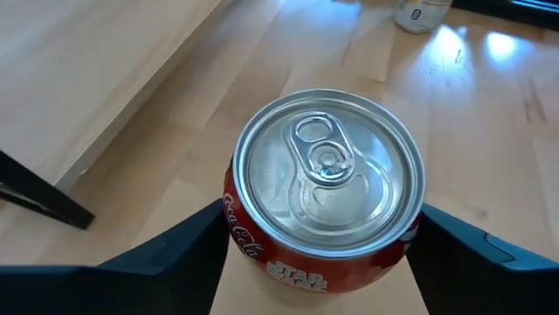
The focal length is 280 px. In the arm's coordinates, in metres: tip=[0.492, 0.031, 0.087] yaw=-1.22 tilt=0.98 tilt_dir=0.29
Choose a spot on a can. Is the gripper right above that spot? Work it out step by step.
Can: pixel (325, 189)
Going straight down, the gripper lands at: (308, 210)
Offset right in the picture ≈ 0.000 m
Offset up in the picture ≈ -0.009 m (measured parallel to the ground, though from here the point appears above the landing spot)
Picture right, in the arm's axes = (cos(yaw), sin(yaw)) = (cos(-1.22), sin(-1.22)) = (0.344, -0.939)
Picture up, in the arm's axes = (-sin(yaw), cos(yaw)) = (0.939, 0.344)
Move = offset right × picture right + offset up × picture up = 0.000 × (0.344, -0.939) + (-0.009) × (0.939, 0.344) = (-0.008, -0.003) m
Goal = tip + move = (0.492, 0.031) + (-0.008, -0.003) = (0.484, 0.028) m
Length of the move = √((-0.008)² + (-0.003)²) = 0.009 m
Lined up (within 0.02 m)? 0.009 < 0.02, so yes
